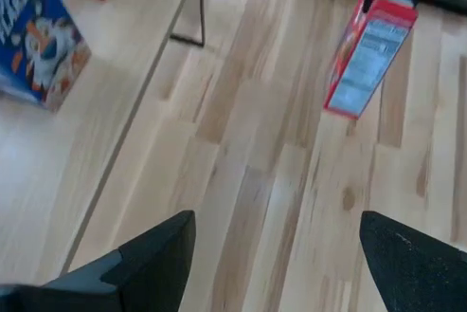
Prompt: Looking at this frame, should the TCP go left to align with the red box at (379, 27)?
Response: no

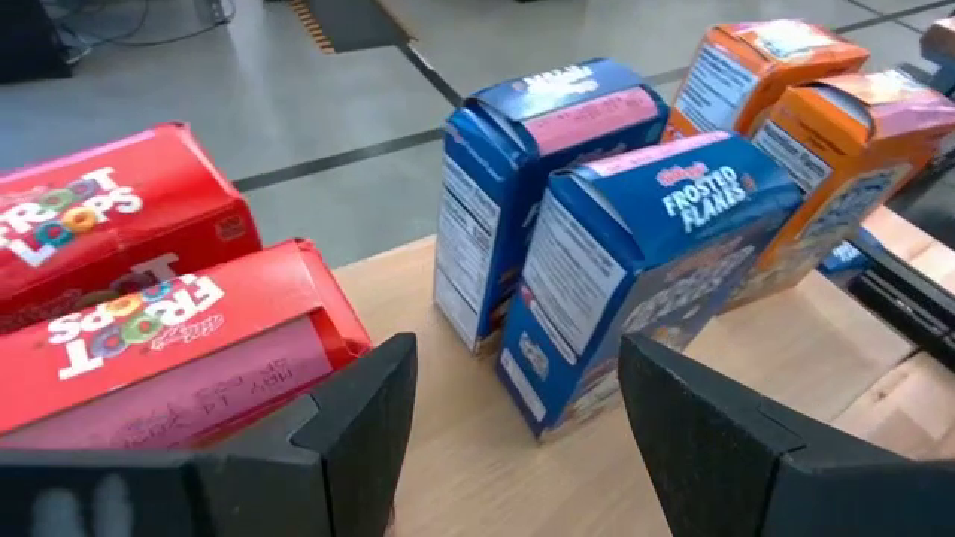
Prompt: Looking at this frame, should the TCP go left to align with the red box at (124, 215)?
Response: yes

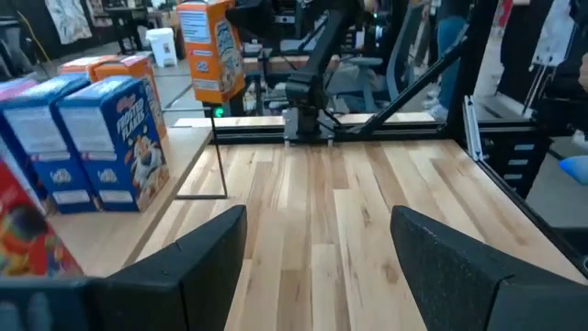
Prompt: Looking at this frame, should the TCP go left to align with the blue box at (119, 145)?
Response: yes

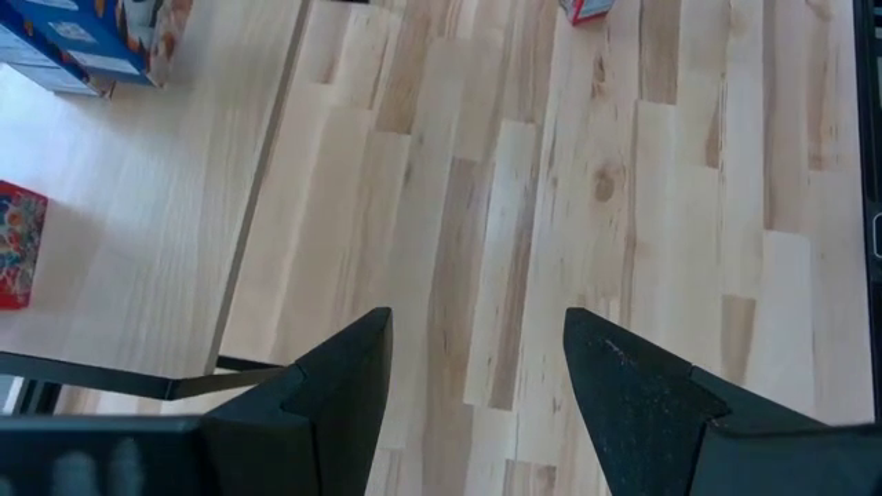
Prompt: Looking at this frame, should the TCP go left to align with the red box at (22, 204)?
Response: yes

